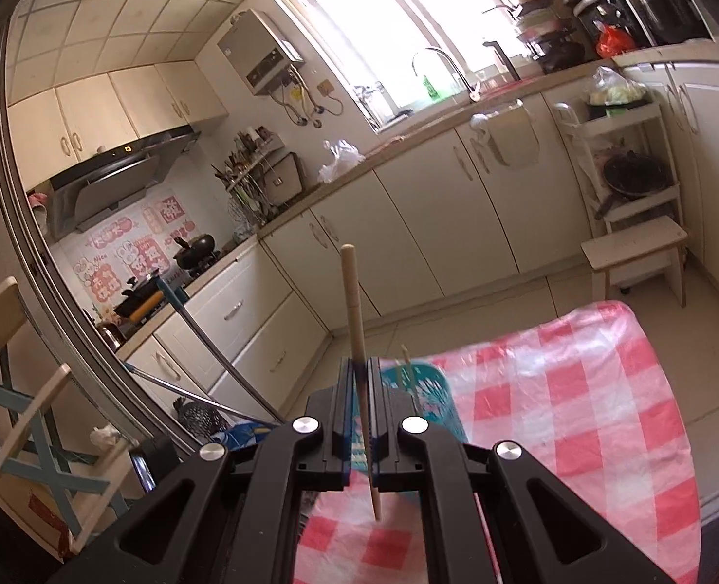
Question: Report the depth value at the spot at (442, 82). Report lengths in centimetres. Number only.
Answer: 128.8

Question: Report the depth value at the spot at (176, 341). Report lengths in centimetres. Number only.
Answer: 103.0

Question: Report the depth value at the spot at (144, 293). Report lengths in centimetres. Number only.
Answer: 109.6

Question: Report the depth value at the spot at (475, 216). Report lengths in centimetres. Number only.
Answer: 110.9

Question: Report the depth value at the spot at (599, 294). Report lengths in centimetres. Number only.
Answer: 74.6

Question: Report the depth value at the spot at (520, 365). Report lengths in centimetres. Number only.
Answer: 40.0

